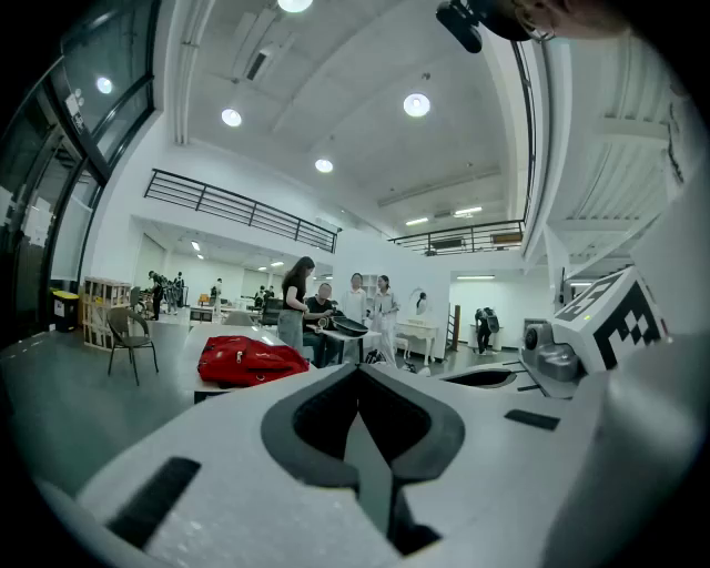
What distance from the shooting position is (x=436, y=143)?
3.645 m

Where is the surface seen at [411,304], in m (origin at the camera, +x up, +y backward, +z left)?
(-0.478, -3.687, -1.268)

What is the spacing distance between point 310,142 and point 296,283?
486.8cm

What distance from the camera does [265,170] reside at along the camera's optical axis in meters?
4.250

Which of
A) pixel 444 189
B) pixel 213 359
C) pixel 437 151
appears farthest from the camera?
pixel 444 189

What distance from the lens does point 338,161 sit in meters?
4.743

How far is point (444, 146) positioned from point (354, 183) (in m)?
3.353

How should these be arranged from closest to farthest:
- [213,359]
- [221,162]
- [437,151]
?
[213,359], [221,162], [437,151]

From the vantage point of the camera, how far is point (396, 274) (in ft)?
13.159

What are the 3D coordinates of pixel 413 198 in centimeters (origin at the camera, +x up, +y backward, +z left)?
(351.1, -621.7, -236.9)

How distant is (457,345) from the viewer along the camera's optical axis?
14.354ft

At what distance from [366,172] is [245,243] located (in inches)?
178.72

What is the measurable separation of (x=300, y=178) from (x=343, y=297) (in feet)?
15.047

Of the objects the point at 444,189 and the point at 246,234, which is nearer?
the point at 246,234

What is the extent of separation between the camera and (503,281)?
161.51 inches

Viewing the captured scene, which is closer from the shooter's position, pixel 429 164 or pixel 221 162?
pixel 221 162

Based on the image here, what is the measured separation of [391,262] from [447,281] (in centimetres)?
144.0

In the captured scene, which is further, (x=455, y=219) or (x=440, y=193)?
(x=455, y=219)

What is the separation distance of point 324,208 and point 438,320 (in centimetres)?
542.1

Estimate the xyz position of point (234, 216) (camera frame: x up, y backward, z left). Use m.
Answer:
(1.809, -3.779, 3.261)

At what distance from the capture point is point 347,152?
441.3 centimetres

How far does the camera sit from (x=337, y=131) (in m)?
3.674

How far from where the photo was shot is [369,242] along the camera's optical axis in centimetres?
464.2
